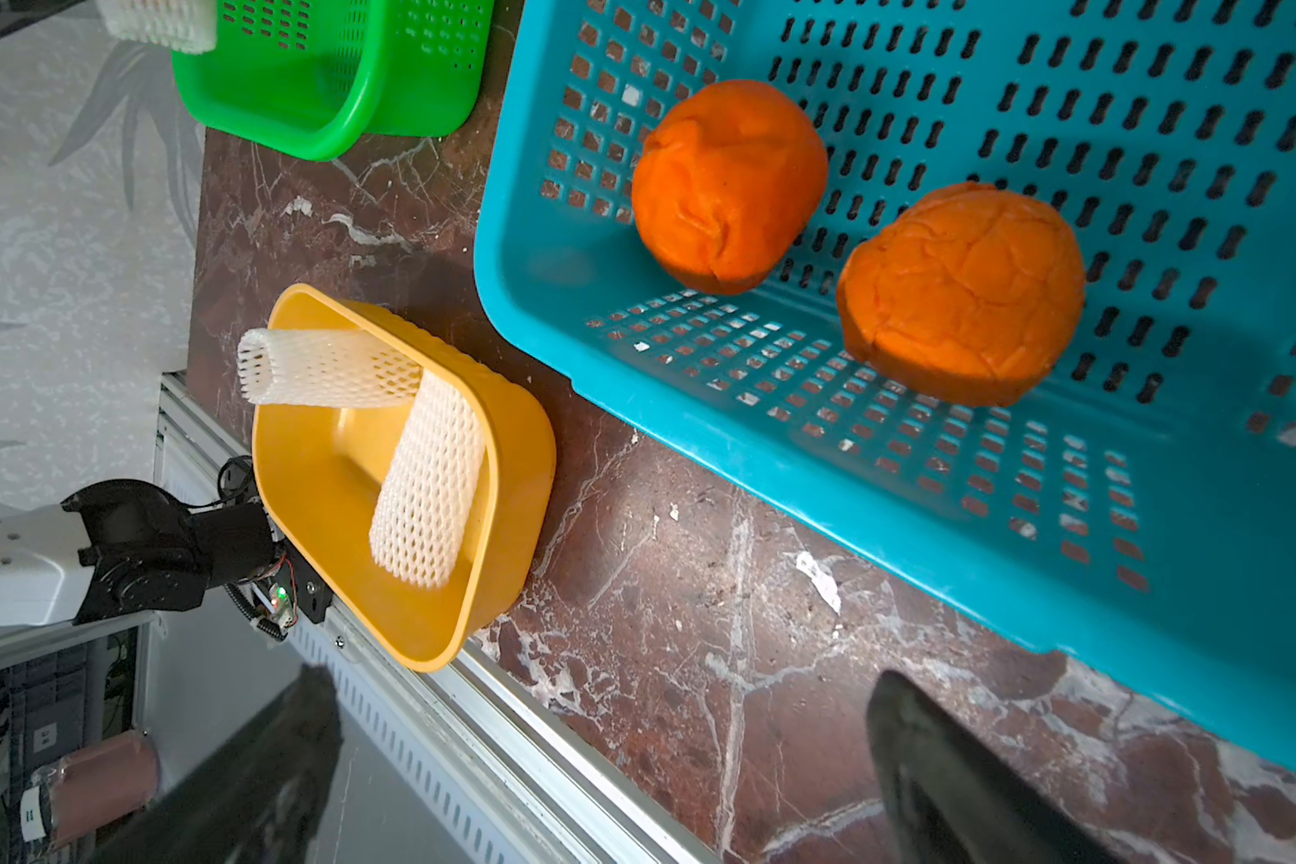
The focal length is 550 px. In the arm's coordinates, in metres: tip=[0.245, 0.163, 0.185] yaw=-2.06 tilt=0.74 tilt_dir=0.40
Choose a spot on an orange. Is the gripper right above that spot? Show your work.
Orange: at (732, 171)
Spot straight below the gripper: (836, 493)
Error right in the picture ≈ -0.020 m
Error up in the picture ≈ 0.114 m
Picture right, in the arm's axes = (cos(yaw), sin(yaw)) = (cos(-2.06), sin(-2.06)) = (-0.470, -0.883)
Picture up, in the arm's axes = (-sin(yaw), cos(yaw)) = (0.883, -0.470)
Move = error right · picture right + error up · picture up = -0.020 · (-0.470, -0.883) + 0.114 · (0.883, -0.470) = (0.110, -0.036) m
Goal = tip + move = (0.245, 0.163) + (0.110, -0.036) = (0.355, 0.127) m
Length of the move = √(0.110² + (-0.036)²) = 0.116 m
Lined up (within 0.02 m)? 0.116 ≥ 0.02, so no
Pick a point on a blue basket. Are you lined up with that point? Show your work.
Blue basket: at (1130, 51)
Spot straight below the gripper: (836, 493)
Error right in the picture ≈ 0.089 m
Error up in the picture ≈ 0.149 m
Picture right, in the arm's axes = (cos(yaw), sin(yaw)) = (cos(-2.06), sin(-2.06)) = (-0.470, -0.883)
Picture up, in the arm's axes = (-sin(yaw), cos(yaw)) = (0.883, -0.470)
Move = error right · picture right + error up · picture up = 0.089 · (-0.470, -0.883) + 0.149 · (0.883, -0.470) = (0.090, -0.149) m
Goal = tip + move = (0.245, 0.163) + (0.090, -0.149) = (0.335, 0.014) m
Length of the move = √(0.090² + (-0.149)²) = 0.174 m
Lined up (within 0.02 m)? 0.174 ≥ 0.02, so no
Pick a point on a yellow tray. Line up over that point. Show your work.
Yellow tray: at (324, 449)
Spot straight below the gripper: (836, 493)
Error right in the picture ≈ -0.380 m
Error up in the picture ≈ -0.014 m (measured parallel to the ground, though from here the point appears above the landing spot)
Picture right, in the arm's axes = (cos(yaw), sin(yaw)) = (cos(-2.06), sin(-2.06)) = (-0.470, -0.883)
Picture up, in the arm's axes = (-sin(yaw), cos(yaw)) = (0.883, -0.470)
Move = error right · picture right + error up · picture up = -0.380 · (-0.470, -0.883) + (-0.014) · (0.883, -0.470) = (0.166, 0.342) m
Goal = tip + move = (0.245, 0.163) + (0.166, 0.342) = (0.411, 0.505) m
Length of the move = √(0.166² + 0.342²) = 0.380 m
Lined up before the move (within 0.02 m)? 0.380 ≥ 0.02, so no
